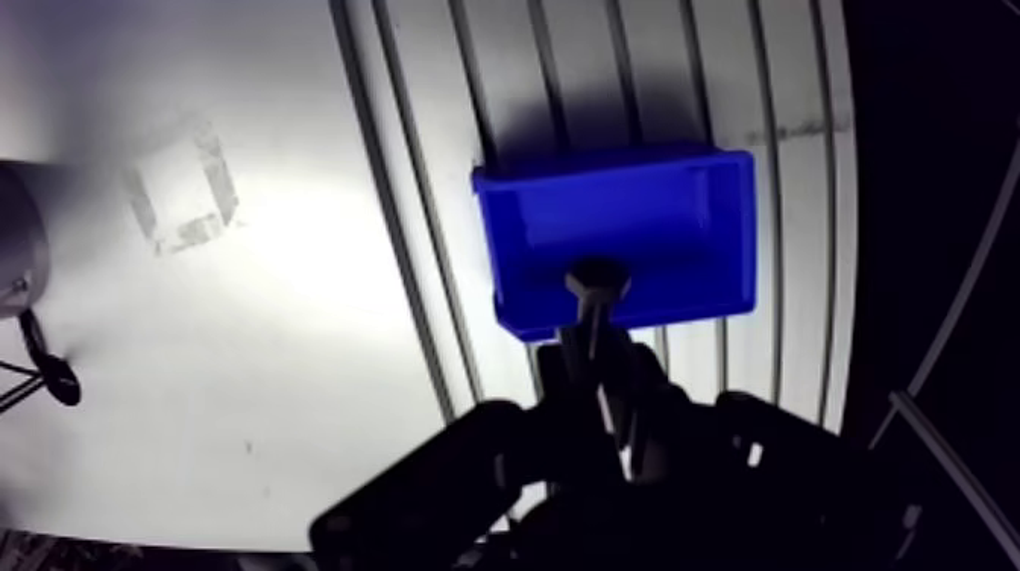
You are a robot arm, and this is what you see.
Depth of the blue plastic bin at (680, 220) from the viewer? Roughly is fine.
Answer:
16in
